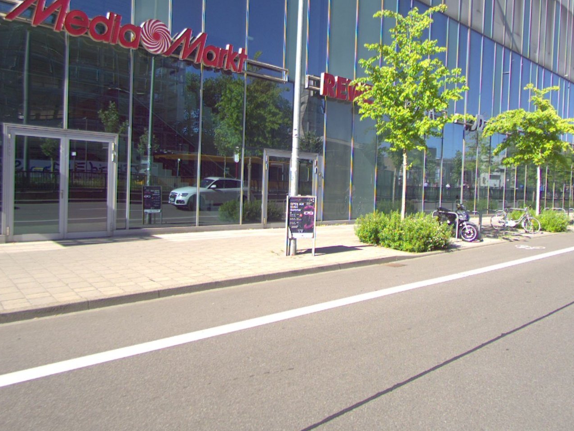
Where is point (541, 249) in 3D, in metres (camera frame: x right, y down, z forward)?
(6.94, 0.87, 12.49)

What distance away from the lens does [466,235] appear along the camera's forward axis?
14916mm

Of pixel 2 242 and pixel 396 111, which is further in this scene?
pixel 396 111

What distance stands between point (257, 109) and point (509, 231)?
1032cm

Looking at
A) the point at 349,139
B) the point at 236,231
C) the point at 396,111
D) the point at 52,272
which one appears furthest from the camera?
the point at 349,139

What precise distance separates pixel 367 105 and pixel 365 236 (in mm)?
3931

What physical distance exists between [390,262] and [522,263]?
281 centimetres

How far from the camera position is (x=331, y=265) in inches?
354

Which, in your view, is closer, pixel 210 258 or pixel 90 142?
pixel 210 258

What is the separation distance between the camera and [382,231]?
12181 millimetres

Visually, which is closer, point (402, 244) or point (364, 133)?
point (402, 244)

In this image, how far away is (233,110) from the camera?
17122 mm

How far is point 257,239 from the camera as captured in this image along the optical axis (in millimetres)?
11439

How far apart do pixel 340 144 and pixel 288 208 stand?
293 inches

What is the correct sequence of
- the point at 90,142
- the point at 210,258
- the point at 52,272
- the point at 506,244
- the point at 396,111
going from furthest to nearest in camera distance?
the point at 506,244 > the point at 396,111 > the point at 90,142 > the point at 210,258 > the point at 52,272

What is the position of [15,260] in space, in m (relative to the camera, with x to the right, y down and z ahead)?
(-4.70, 0.74, 7.59)

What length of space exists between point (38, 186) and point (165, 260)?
22.4m

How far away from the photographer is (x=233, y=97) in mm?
17489

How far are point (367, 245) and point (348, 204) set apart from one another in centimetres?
507

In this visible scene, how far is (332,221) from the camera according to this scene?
15968 mm

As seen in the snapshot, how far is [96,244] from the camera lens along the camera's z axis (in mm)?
9519

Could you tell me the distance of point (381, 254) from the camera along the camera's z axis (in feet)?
33.5

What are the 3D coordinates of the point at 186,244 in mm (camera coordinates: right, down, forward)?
(-2286, 618, 10127)
